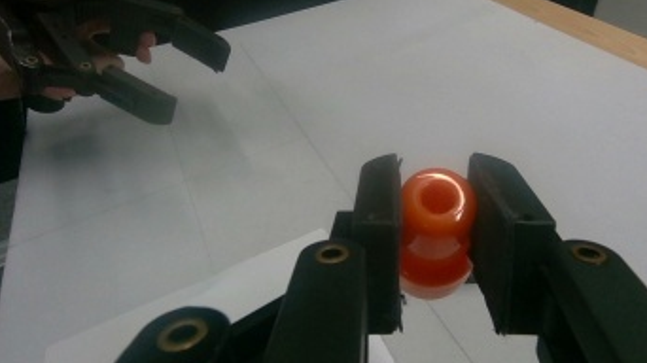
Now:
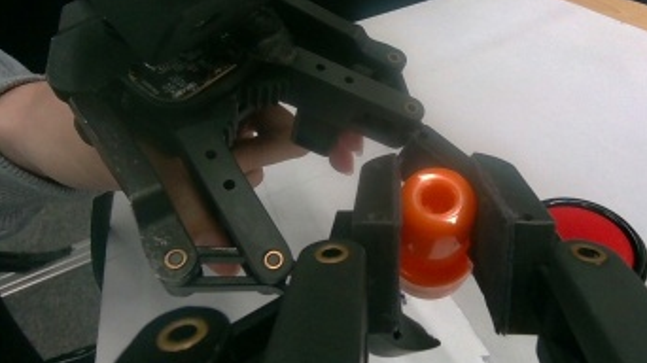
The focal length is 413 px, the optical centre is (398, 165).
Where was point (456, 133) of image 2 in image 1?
[369, 122]
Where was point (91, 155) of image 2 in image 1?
out of view
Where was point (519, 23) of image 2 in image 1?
[442, 19]
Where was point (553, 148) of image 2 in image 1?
[457, 136]
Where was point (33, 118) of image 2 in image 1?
out of view
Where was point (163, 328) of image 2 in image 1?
on the gripper
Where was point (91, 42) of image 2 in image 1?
out of view
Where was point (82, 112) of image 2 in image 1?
out of view
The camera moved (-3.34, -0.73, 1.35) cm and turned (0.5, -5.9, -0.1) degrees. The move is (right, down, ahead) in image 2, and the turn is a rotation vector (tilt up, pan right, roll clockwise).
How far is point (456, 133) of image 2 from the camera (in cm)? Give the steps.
Same point in image 1: (369, 122)
Lens distortion: small
Corrected for the turn = (369, 122) rotated by (-0.5, 5.9, 0.1) degrees = (412, 126)
Parallax in x = 412 - 456 = -44 px
Pixels from centre = 412 - 398 = 14 px
Depth = (focal length * move right - pixels from centre * move ahead) / parallax = (413 * (-3.34) - 14 * 1.35) / (-44) = (-1379.42 - 18.9) / (-44) = -1398.32 / (-44) = 31.8 cm
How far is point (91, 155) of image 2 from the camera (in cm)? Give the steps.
Same point in image 1: out of view, so can't triangulate
Estimated depth ~ 14.1 cm
